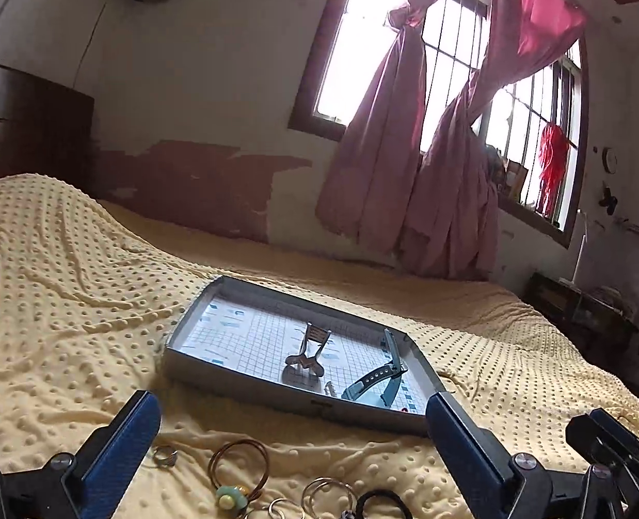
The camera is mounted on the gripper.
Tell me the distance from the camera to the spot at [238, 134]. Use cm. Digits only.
118.2
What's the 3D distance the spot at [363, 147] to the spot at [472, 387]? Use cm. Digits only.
98.6
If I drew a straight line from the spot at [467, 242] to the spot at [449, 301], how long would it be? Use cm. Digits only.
37.0
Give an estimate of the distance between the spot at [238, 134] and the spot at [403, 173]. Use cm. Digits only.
67.8
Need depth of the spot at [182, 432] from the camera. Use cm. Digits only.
21.9
